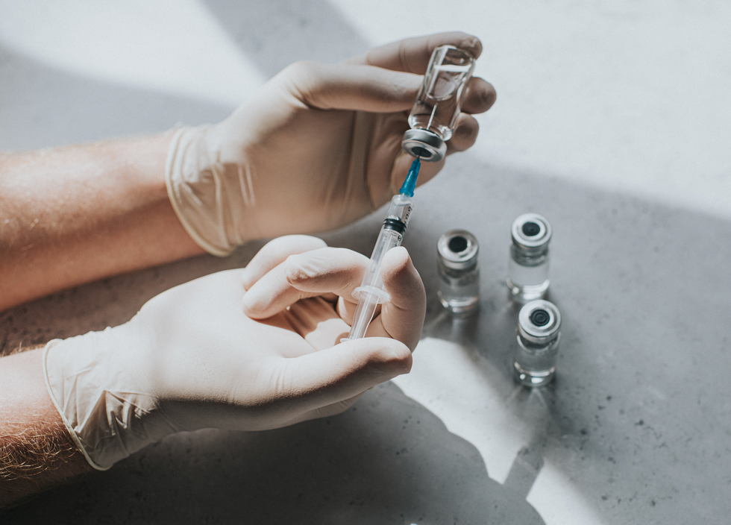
Input: Hey, how wide's the vial aluminum cap located at (538, 321)?
A) 1.0 cm B) 0.5 cm C) 2.0 cm
Output: C) 2.0 cm
Input: Work out how long the empty glass vial located at (438, 104) is.
A) 11.4 cm B) 5.4 cm
Output: B) 5.4 cm
Input: Tell me the width of the empty glass vial located at (438, 104) in the real world.
A) 2.1 cm B) 4.6 cm
Output: A) 2.1 cm
